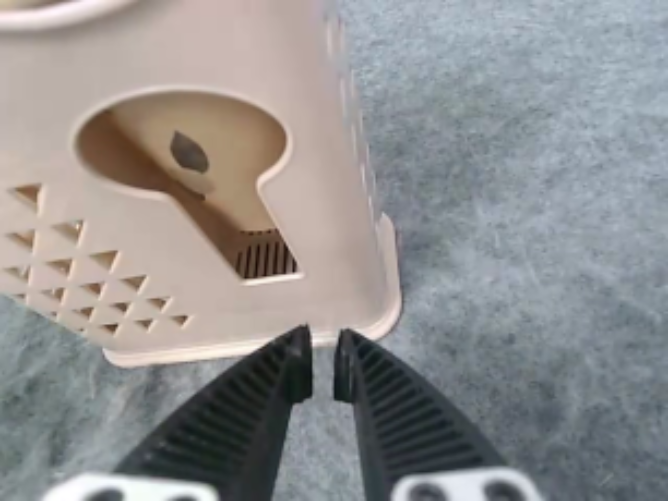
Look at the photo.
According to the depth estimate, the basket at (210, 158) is 131 mm from the camera.
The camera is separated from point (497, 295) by 192 mm.
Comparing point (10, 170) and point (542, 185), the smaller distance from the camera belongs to point (10, 170).
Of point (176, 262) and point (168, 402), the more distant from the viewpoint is point (168, 402).
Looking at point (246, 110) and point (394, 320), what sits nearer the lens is point (246, 110).
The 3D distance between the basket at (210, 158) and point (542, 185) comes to 155 mm.
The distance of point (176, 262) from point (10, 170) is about 52 mm.
